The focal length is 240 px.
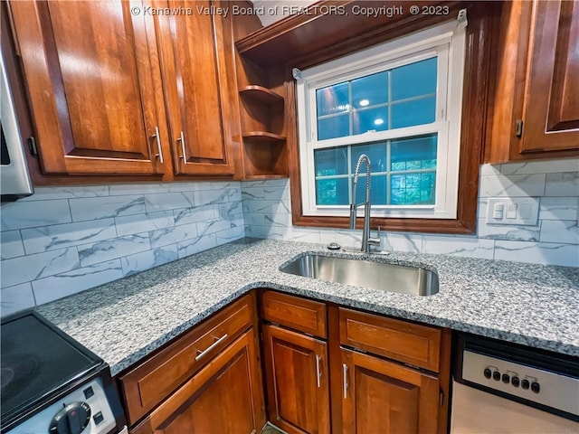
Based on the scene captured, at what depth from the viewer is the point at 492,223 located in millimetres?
1122

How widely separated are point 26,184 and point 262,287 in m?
0.80

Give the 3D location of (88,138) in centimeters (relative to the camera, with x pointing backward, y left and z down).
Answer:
(-76, 65, -25)

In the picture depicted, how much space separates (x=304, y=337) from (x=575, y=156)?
1245 millimetres

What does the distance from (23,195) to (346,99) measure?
147 cm

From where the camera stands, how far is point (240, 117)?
1343 millimetres

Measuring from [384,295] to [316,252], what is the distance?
1.98 feet

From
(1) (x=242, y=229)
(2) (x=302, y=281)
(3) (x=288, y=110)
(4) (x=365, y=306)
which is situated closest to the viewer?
(4) (x=365, y=306)

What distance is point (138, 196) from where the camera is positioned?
1.22m

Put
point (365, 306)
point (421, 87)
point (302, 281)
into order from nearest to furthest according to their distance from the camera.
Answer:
point (365, 306), point (302, 281), point (421, 87)

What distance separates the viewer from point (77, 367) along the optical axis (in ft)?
1.89

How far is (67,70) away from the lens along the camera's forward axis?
72cm

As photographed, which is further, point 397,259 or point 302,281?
point 397,259

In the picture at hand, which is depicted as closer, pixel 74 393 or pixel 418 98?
pixel 74 393

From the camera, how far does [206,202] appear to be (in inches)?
62.4

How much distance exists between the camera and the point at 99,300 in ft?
3.08

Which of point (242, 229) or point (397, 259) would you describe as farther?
point (242, 229)

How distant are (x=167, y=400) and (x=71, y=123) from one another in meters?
0.91

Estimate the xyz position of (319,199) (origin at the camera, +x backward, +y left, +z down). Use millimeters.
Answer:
(-1599, -204, -119)

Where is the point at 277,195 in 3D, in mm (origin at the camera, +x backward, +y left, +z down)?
(-1698, 87, -152)

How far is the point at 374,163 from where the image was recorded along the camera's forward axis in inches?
55.6

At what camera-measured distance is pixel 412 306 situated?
0.78 meters

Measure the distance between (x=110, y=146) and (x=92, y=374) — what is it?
26.9 inches
